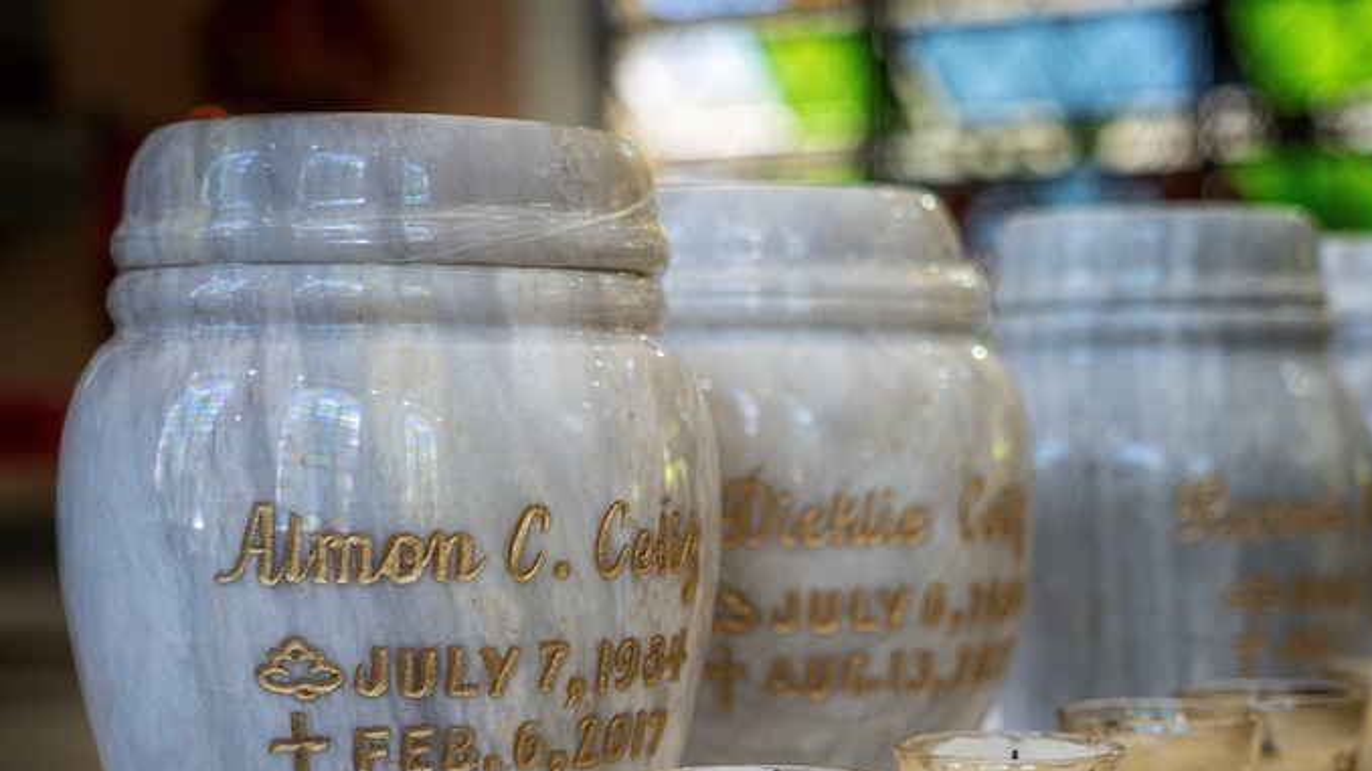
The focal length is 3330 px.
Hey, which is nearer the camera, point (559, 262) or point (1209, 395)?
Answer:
Point (559, 262)
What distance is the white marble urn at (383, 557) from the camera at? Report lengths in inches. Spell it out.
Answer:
Thirty-five inches
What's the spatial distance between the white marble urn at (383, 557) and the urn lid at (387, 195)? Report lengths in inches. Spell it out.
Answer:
Four inches
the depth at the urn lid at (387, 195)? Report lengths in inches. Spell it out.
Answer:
Thirty-six inches
